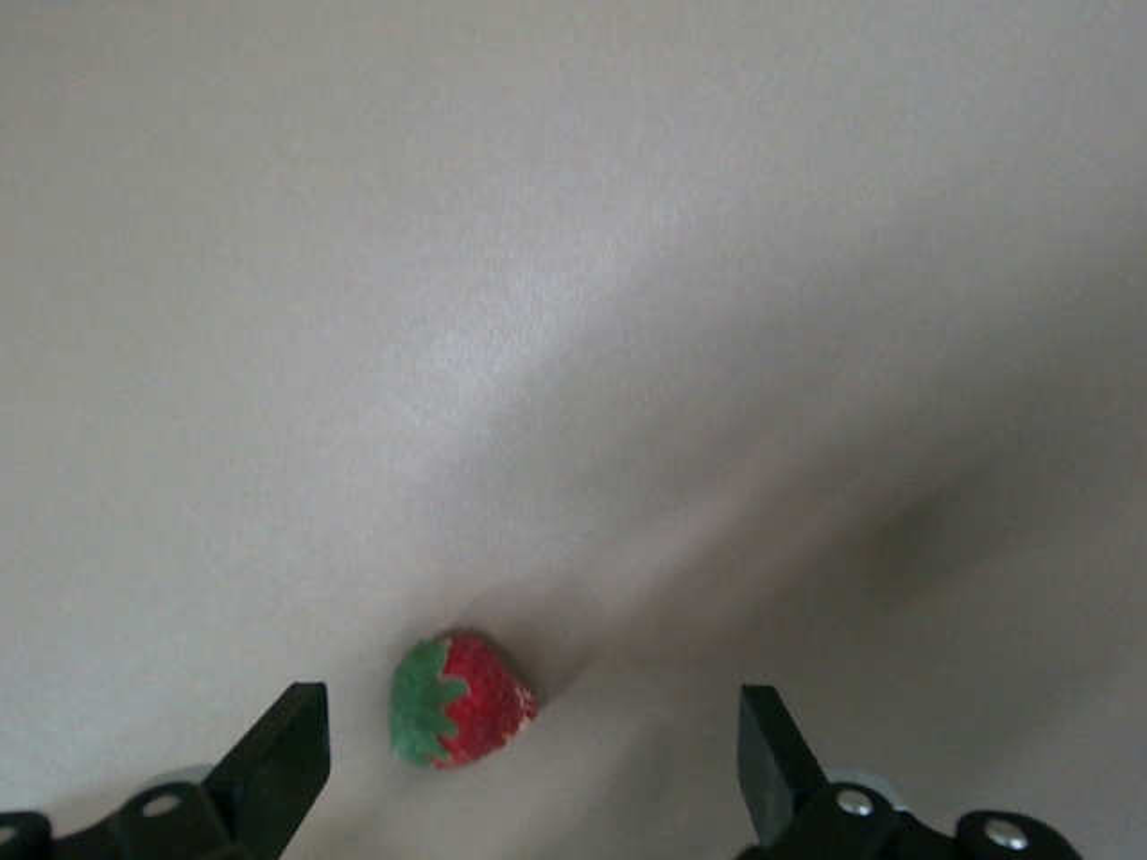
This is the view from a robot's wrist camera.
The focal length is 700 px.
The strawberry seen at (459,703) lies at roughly 0.171 m from the camera.
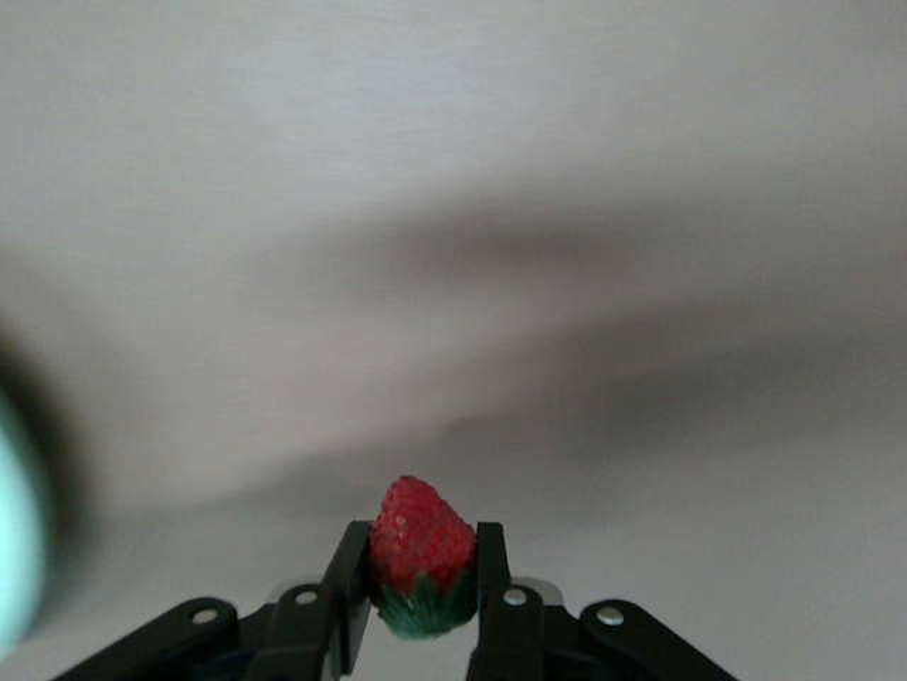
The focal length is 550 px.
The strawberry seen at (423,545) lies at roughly 0.135 m from the camera.
